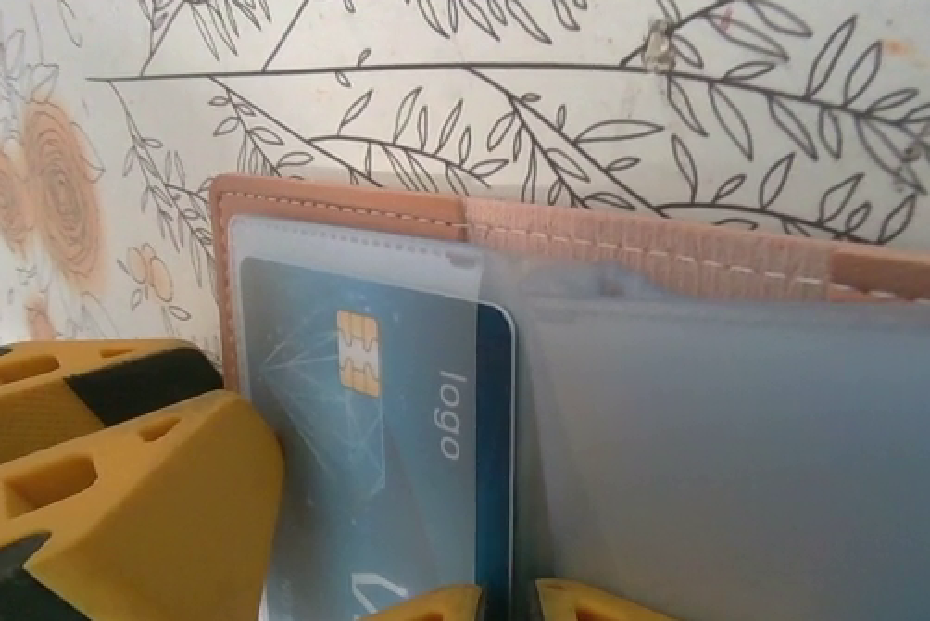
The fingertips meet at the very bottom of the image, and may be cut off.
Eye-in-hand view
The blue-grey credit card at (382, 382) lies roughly 3.5 cm from the fingertips.
